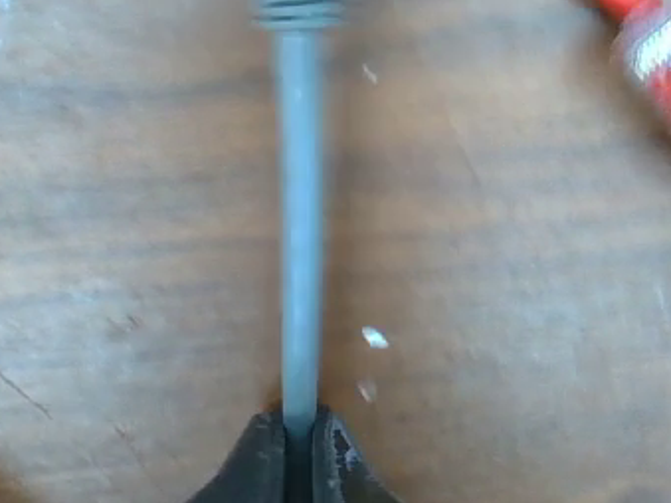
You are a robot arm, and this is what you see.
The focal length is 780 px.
**Question:** What's the spatial distance between the wooden table @ (14,147) and pixel (365,22), in cm? Return JSON.
**Answer:** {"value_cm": 6.4}

**Question:** Please determine whether pixel (630,26) is closer to the camera than pixel (458,406). Return JSON.
**Answer:** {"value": true}

**Question:** Is distance camera to the wooden table @ (14,147) smaller than 7 centimetres? Return JSON.
**Answer:** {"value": false}

**Question:** Camera-to-pixel (497,300) range, in cm? Return JSON.
**Answer:** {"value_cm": 14.3}

**Question:** what depth is pixel (173,462) at
(Unit: cm) Return JSON.
**Answer:** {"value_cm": 15.1}

**Question:** What depth would a depth sensor at the camera report for pixel (365,22), in cm? Return JSON.
**Answer:** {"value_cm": 13.2}

